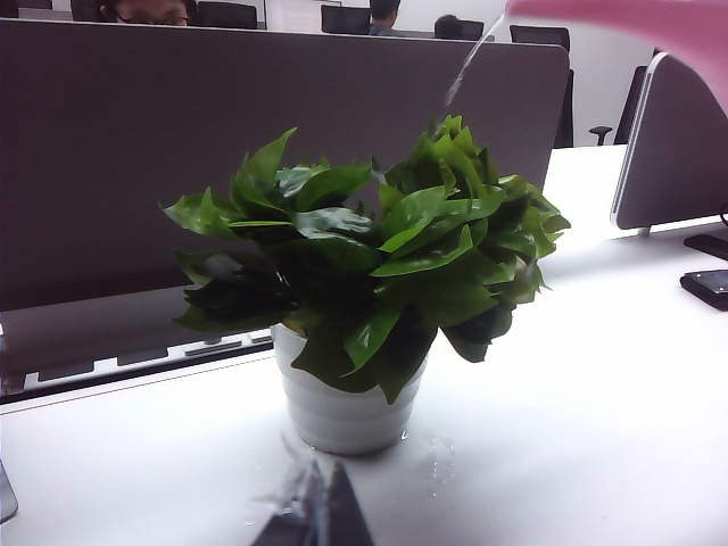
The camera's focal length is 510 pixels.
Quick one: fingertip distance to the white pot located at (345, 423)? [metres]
My estimate: 0.367 m.
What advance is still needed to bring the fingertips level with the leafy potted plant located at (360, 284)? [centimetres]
Around 21.4 cm forward.
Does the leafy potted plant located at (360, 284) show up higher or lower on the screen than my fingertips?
In the image, the leafy potted plant located at (360, 284) appears higher than the fingertips.
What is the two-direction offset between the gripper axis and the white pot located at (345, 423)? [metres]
Move 0.018 m left and 0.252 m down.
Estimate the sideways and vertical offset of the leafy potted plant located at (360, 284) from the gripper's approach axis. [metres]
Move 0.001 m left and 0.083 m down.
